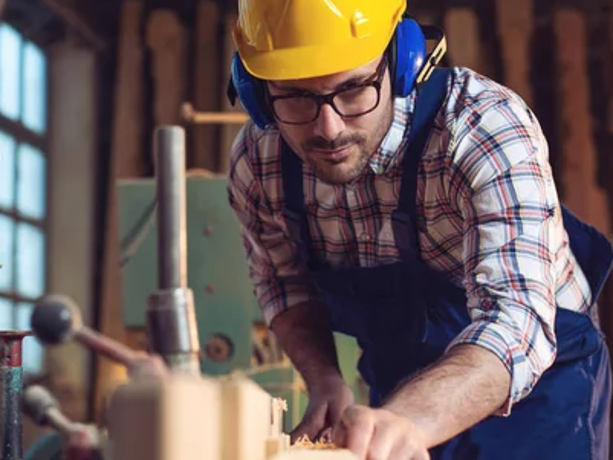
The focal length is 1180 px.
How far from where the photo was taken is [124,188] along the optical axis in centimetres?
348

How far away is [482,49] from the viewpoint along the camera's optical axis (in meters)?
5.89

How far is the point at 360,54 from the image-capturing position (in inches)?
80.9

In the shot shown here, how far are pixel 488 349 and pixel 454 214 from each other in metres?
0.46

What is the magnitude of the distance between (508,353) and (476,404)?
0.11 meters

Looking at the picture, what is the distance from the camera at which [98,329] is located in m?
5.94

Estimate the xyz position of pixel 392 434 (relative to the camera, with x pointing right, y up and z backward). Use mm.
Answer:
(98, -235, -1343)

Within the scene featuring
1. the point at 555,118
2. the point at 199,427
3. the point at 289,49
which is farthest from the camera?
the point at 555,118

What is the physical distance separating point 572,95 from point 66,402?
292 cm

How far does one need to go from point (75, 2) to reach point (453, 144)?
4.40 meters

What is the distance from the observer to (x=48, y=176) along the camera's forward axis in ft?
20.7

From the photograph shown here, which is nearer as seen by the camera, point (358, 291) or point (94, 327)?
point (358, 291)

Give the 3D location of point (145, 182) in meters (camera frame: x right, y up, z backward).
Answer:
(-0.47, 0.14, -3.47)

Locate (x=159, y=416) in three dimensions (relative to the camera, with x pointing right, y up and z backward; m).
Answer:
(-0.10, -0.13, -0.83)

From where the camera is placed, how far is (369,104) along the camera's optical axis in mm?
2107

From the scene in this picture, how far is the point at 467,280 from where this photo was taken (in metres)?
1.95

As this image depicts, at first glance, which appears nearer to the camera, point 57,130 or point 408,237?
point 408,237

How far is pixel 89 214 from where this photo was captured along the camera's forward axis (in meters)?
6.27

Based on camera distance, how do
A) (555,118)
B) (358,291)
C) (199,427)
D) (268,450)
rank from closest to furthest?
(199,427) < (268,450) < (358,291) < (555,118)

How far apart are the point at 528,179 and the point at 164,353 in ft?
3.22

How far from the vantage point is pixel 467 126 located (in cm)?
210

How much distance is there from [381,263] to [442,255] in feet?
0.49

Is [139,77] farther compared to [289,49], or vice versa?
[139,77]
